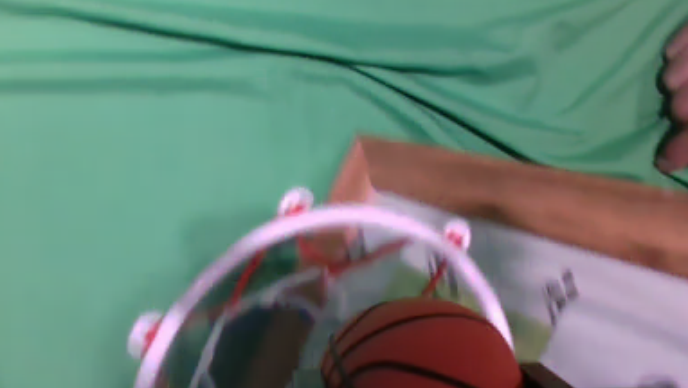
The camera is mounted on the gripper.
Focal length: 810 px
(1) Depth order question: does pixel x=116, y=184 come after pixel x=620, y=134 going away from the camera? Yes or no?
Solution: No.
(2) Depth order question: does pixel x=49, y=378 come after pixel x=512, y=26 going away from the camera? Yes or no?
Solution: No.
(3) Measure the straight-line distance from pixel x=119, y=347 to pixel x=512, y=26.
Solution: 30.7 cm.
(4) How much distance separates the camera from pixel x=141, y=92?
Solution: 45.5 cm.
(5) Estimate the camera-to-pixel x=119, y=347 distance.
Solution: 45.9 cm.
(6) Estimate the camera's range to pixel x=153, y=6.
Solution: 45.3 cm.
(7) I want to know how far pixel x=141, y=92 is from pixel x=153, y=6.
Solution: 4.9 cm.
